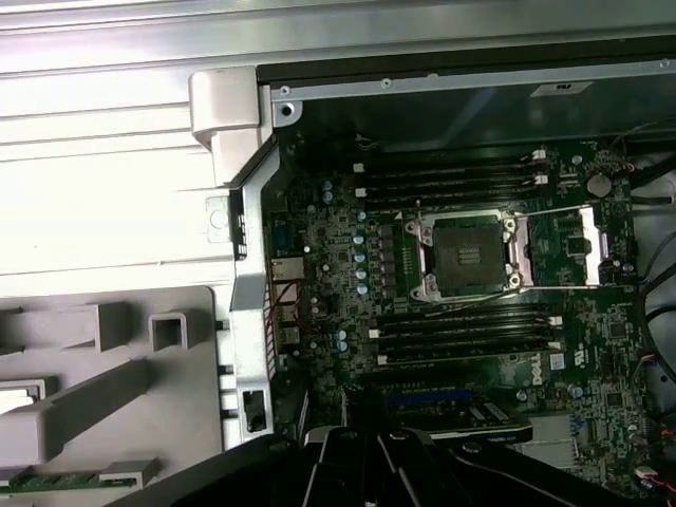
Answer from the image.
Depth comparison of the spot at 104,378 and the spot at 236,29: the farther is the spot at 236,29.
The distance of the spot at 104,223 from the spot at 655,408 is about 20.0 inches.
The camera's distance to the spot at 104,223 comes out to 14.7 inches.
